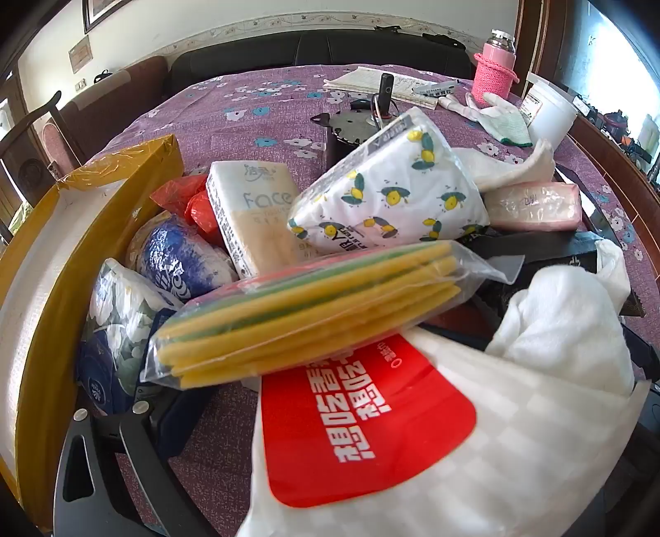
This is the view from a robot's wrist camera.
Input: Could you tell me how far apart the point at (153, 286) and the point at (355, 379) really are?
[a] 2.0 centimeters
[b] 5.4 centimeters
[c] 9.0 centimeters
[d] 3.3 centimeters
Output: [c] 9.0 centimeters
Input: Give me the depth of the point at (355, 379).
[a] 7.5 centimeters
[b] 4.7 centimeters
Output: [a] 7.5 centimeters
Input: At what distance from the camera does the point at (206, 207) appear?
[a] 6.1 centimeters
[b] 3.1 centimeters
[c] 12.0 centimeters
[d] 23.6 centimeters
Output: [c] 12.0 centimeters
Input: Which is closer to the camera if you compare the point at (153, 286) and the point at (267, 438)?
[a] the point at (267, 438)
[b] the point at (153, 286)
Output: [a] the point at (267, 438)
